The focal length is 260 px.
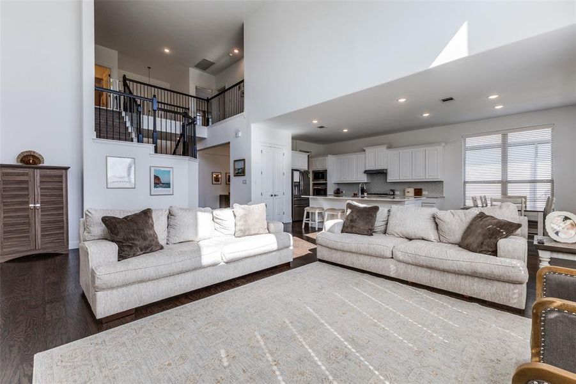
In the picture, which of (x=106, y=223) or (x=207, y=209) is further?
(x=207, y=209)

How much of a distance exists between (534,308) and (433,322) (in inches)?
48.3

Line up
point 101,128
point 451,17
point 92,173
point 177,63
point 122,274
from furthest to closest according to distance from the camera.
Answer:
1. point 177,63
2. point 101,128
3. point 92,173
4. point 451,17
5. point 122,274

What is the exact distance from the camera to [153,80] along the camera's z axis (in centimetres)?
1066

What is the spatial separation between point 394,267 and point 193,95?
9.63m

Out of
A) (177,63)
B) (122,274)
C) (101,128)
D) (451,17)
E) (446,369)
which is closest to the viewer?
(446,369)

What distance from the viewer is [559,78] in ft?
13.5

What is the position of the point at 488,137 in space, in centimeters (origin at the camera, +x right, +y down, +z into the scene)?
(504, -137, 659)

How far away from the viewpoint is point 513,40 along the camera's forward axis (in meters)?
3.10

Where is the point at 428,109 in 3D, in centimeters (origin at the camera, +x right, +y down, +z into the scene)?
(305, -180, 572)

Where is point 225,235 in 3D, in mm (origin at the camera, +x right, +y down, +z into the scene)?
(-856, 598, 3590)

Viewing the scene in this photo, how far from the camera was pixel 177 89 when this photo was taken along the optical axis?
1065 centimetres

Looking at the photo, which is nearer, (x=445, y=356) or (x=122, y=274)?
(x=445, y=356)

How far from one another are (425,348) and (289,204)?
254 inches

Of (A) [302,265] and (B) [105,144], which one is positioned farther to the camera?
(B) [105,144]

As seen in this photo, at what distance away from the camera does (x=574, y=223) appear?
7.89ft

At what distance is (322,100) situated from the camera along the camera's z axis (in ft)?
17.0

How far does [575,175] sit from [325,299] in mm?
6315

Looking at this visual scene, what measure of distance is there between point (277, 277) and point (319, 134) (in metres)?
6.01

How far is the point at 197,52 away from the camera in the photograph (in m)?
8.76

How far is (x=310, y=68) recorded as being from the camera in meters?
5.41

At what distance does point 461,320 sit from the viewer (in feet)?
7.32

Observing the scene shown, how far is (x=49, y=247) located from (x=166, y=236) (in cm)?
293
